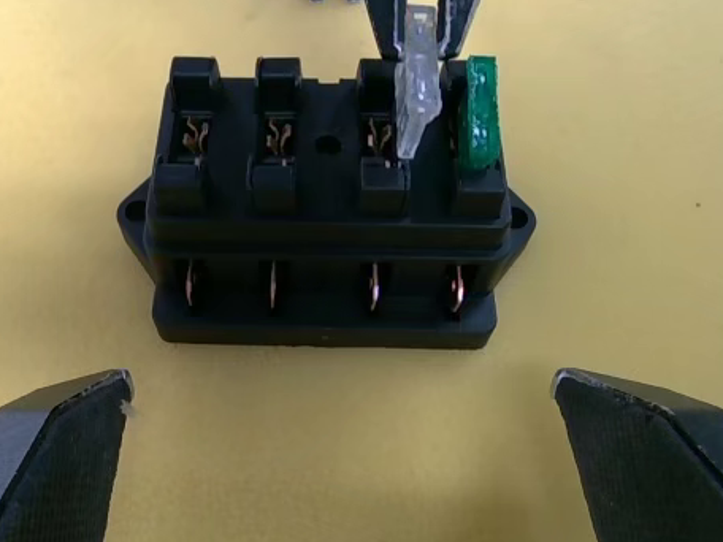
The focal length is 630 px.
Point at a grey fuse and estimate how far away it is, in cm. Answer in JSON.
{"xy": [419, 99], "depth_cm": 8.9}
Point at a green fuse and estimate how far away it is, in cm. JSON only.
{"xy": [479, 114], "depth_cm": 9.5}
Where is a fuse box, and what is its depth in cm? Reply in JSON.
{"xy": [324, 216], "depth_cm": 10.0}
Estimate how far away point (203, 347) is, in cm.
11.9
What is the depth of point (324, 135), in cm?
10.6
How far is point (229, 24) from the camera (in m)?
0.16
